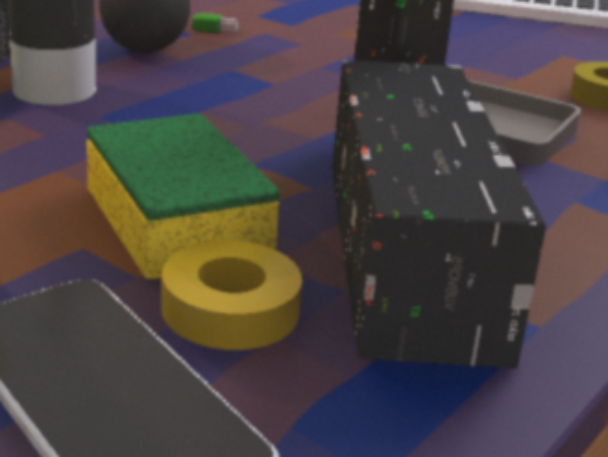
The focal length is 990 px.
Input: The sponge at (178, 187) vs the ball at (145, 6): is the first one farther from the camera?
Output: no
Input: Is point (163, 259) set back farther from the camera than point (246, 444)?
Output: yes
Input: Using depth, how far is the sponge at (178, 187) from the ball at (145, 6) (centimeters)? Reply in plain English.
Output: A string stretched from the sponge at (178, 187) to the ball at (145, 6) would measure 29.9 centimeters.
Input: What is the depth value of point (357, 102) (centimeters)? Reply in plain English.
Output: The distance from the camera to point (357, 102) is 52.3 centimeters.
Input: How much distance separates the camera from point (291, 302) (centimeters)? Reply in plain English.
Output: Point (291, 302) lies at roughly 45.0 centimeters from the camera.
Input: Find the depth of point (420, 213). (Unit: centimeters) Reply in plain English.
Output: Seen from the camera, point (420, 213) lies at a depth of 41.6 centimeters.
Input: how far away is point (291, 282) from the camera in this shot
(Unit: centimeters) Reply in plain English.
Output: The camera is separated from point (291, 282) by 46.1 centimeters.
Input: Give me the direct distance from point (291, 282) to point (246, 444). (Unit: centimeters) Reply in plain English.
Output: As the crow flies, point (291, 282) to point (246, 444) is 10.2 centimeters.
